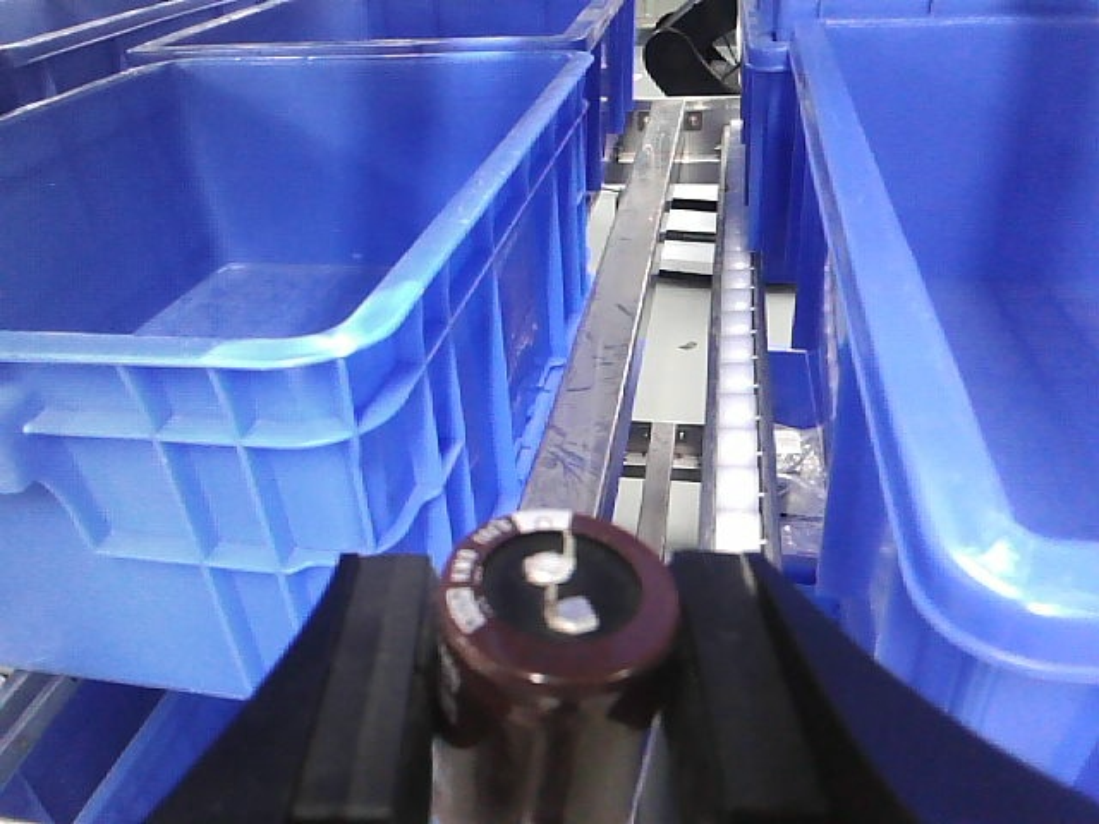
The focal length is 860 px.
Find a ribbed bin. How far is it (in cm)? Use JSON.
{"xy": [296, 296], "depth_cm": 62.3}
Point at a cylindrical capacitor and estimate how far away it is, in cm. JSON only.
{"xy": [558, 608], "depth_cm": 9.4}
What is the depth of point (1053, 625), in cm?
13.8
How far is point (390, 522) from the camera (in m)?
0.273
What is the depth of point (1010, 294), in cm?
54.3
